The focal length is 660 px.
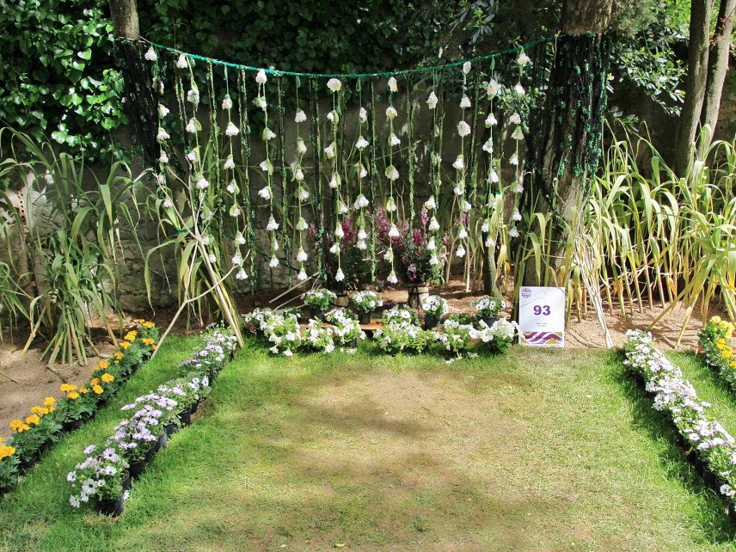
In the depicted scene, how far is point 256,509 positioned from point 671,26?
4.46 meters

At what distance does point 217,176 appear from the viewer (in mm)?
4170

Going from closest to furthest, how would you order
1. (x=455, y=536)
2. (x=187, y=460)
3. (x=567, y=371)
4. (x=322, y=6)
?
(x=455, y=536)
(x=187, y=460)
(x=567, y=371)
(x=322, y=6)

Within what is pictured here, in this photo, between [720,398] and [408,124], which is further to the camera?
[408,124]

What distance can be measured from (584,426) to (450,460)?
0.72 m

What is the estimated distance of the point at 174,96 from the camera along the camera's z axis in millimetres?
4484

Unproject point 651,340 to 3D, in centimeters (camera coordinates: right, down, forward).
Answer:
(165, 37, 381)

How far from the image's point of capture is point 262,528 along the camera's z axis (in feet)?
8.06

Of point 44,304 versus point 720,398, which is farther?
point 44,304

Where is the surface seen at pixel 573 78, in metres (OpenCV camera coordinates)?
(1.19, -1.14, 3.79)

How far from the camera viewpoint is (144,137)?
13.1 ft

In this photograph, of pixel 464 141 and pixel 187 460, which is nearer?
pixel 187 460

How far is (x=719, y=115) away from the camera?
4774 millimetres

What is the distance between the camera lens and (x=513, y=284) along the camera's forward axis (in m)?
4.49

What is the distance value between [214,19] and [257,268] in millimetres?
1722

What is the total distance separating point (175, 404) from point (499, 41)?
310 cm

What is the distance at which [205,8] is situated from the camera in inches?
174

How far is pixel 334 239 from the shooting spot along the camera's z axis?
4.45m

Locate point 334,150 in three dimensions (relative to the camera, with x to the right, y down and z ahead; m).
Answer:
(-0.21, -0.77, 4.08)

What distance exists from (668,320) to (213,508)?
3.11m

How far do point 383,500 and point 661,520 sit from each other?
3.41 ft

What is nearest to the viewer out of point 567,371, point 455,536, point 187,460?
point 455,536

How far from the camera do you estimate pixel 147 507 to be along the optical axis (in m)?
2.58
